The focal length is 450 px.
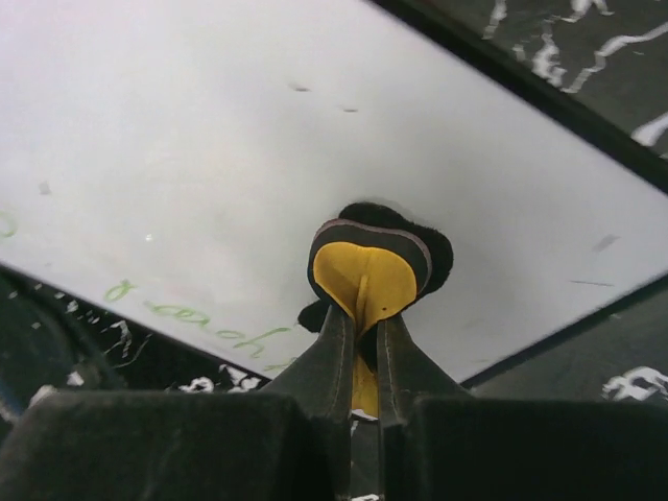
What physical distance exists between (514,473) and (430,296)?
0.426 feet

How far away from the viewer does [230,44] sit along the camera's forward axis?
114 mm

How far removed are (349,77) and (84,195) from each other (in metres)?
0.115

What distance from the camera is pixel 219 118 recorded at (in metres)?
0.130

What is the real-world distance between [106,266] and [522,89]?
182 mm

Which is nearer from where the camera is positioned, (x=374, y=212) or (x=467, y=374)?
(x=374, y=212)

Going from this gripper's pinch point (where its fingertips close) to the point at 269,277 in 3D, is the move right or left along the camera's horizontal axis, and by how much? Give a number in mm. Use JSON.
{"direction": "left", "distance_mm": 30}

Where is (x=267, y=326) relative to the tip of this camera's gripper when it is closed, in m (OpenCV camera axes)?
(-0.035, 0.015, 0.058)

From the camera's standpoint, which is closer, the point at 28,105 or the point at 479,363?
the point at 28,105

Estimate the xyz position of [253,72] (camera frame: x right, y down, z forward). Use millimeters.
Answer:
(-20, -45, 117)

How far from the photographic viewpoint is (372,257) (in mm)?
121

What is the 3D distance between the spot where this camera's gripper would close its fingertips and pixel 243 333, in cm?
8.6

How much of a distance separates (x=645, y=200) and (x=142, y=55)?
135 millimetres

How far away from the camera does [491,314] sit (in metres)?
0.155

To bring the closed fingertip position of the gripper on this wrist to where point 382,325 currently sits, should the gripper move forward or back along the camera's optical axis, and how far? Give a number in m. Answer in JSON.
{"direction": "back", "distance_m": 0.030}

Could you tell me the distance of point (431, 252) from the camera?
0.136 metres

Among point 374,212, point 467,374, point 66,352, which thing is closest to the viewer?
point 374,212

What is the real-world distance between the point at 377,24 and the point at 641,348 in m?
0.210

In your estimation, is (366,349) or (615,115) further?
(615,115)

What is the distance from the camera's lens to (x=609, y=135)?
10.1 centimetres

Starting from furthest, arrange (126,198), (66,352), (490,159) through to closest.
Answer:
(66,352) → (126,198) → (490,159)

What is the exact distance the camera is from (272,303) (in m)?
0.192

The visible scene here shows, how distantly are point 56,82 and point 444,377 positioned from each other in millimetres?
136

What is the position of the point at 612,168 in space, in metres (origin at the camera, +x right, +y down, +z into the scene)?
(0.068, -0.020, 0.104)

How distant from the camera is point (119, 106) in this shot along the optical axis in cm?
13.8

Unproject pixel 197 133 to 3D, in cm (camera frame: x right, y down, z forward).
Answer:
(-3.9, -3.4, 13.6)

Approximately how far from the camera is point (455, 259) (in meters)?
0.141
